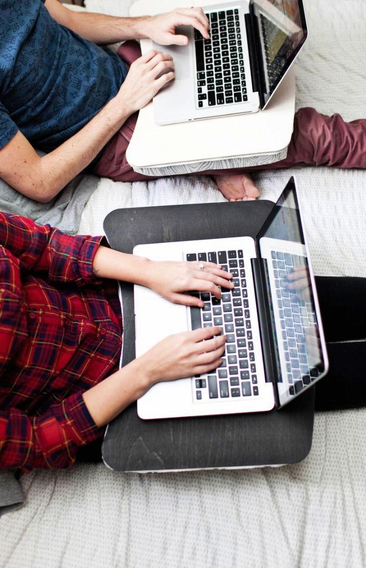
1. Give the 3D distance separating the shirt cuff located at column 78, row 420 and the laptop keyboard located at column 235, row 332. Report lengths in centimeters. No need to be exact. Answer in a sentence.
The straight-line distance between the shirt cuff located at column 78, row 420 and the laptop keyboard located at column 235, row 332 is 32 cm.
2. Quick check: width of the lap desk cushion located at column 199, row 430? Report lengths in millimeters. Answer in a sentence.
The lap desk cushion located at column 199, row 430 measures 465 mm across.
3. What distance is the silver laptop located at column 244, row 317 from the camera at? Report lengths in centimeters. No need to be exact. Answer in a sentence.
The silver laptop located at column 244, row 317 has a depth from the camera of 107 cm.
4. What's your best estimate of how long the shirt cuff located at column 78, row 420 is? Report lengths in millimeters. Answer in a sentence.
In real life, the shirt cuff located at column 78, row 420 is about 87 mm long.
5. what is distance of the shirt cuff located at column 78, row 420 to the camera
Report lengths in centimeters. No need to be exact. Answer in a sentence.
In this image, the depth of the shirt cuff located at column 78, row 420 is roughly 103 cm.
